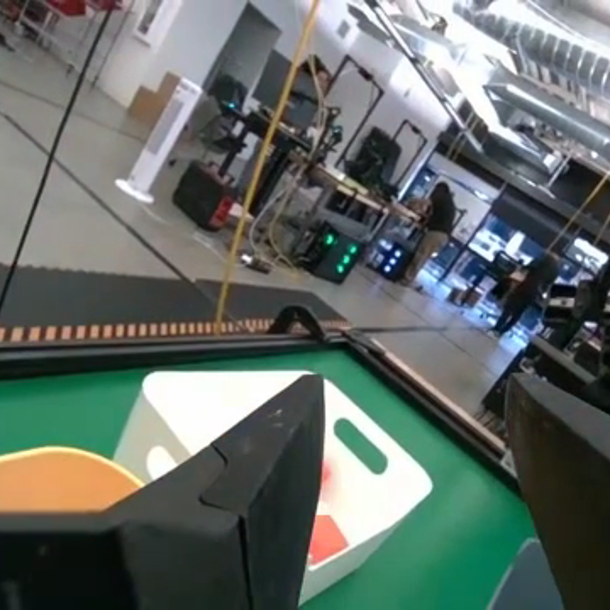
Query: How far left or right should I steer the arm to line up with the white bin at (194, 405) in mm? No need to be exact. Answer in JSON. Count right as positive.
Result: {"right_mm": -117}
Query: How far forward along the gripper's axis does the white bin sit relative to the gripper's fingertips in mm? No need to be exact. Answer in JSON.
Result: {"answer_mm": 208}
